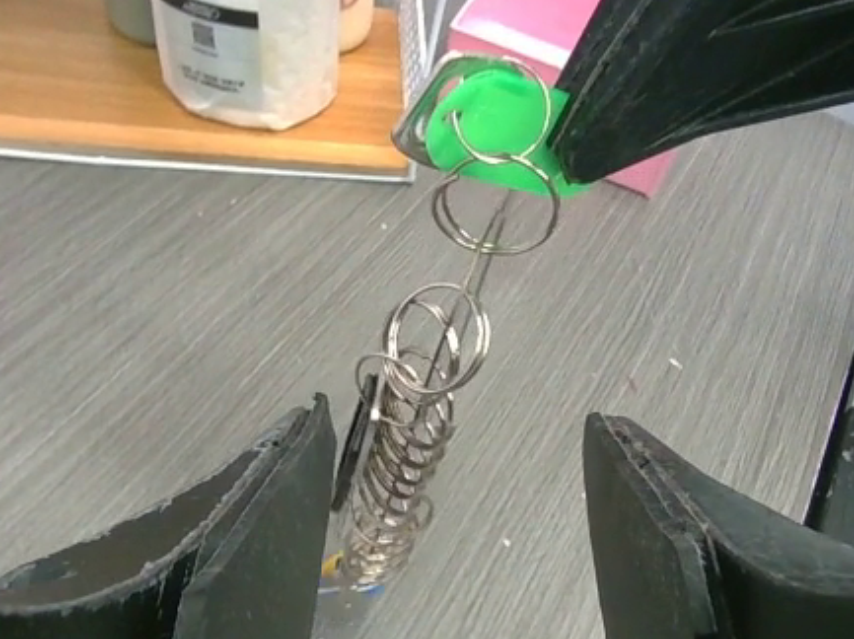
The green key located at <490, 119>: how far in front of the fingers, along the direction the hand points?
Roughly 0.039 m ahead of the tips.
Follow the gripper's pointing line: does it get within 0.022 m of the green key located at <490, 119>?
No.
